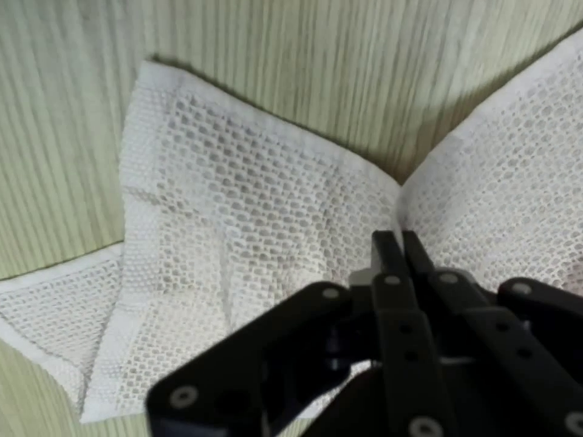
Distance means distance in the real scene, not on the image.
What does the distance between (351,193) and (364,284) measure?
0.252ft

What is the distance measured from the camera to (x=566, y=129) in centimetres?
18.1

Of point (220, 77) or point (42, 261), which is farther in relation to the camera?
point (42, 261)

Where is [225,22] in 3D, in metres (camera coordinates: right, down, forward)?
(-0.024, -0.073, 0.165)

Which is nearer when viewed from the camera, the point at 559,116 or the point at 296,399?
the point at 296,399

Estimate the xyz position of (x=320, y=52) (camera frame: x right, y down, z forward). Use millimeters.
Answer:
(11, -64, 169)

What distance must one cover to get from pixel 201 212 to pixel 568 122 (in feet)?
0.542

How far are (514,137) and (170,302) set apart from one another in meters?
0.192

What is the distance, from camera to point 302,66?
17.3 cm

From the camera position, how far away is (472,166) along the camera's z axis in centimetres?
19.0

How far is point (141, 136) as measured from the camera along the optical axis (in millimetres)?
188

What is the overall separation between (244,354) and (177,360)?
0.199 metres

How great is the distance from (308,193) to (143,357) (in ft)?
0.508

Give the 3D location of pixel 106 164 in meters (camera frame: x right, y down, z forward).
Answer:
(-0.082, -0.024, 0.202)

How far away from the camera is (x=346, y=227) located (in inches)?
8.32

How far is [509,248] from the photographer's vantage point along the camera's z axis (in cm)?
21.6

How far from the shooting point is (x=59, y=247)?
0.230 m

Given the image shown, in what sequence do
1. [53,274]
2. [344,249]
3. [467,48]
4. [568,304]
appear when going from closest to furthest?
[568,304], [467,48], [344,249], [53,274]

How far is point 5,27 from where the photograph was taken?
0.169 metres

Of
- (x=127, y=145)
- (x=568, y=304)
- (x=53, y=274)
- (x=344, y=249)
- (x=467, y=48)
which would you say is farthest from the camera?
(x=53, y=274)

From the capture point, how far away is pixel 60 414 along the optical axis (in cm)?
31.7

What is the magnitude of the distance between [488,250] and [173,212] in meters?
0.154

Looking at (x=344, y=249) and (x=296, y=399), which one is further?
(x=344, y=249)
